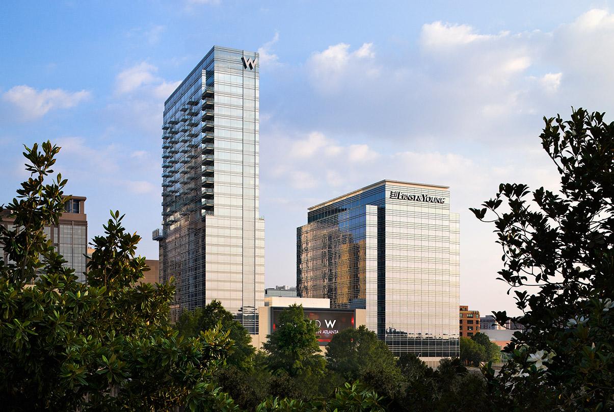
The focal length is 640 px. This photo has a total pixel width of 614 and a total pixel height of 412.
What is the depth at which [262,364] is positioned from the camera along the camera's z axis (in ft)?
244

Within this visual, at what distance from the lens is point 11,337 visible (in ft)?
34.5

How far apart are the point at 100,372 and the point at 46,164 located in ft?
17.0

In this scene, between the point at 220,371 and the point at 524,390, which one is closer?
the point at 524,390

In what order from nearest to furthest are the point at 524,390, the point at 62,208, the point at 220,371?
the point at 524,390 → the point at 62,208 → the point at 220,371

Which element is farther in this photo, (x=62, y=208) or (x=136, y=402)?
(x=62, y=208)

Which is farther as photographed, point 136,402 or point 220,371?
point 220,371

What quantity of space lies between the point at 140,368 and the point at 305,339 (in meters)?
59.7

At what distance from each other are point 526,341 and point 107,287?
943 cm

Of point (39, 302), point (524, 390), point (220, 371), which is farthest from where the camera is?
point (220, 371)

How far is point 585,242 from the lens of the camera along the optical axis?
29.0 ft

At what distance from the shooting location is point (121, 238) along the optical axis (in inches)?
579

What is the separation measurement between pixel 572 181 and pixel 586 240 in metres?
0.86

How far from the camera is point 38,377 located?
35.4 ft

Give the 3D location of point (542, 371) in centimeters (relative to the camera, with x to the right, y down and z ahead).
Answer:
(296, 208, 800)

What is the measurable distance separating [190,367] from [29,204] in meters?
5.87

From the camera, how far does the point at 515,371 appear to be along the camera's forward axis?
8383 millimetres

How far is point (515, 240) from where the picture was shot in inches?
366

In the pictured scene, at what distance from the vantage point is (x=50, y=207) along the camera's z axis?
1375 cm

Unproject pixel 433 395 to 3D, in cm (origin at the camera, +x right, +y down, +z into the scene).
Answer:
(225, 336, 1129)

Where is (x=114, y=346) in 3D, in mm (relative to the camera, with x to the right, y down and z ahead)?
(-3257, 2374, 10758)

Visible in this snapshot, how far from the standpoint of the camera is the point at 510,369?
8.48m

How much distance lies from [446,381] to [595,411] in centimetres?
415
